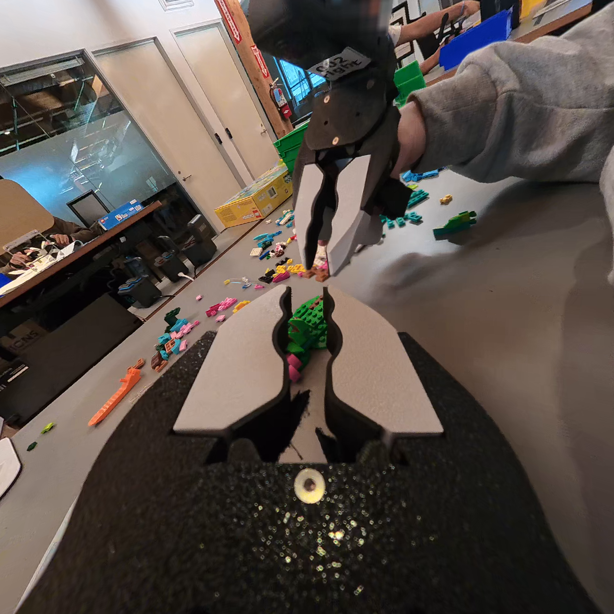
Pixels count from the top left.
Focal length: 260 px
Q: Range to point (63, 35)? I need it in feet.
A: 9.1 ft.
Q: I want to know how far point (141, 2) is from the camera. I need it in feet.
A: 10.6 ft.
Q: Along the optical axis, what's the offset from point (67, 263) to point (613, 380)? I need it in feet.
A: -3.9 ft.
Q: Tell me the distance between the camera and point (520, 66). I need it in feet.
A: 0.7 ft.
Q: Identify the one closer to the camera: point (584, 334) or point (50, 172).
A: Point (584, 334).
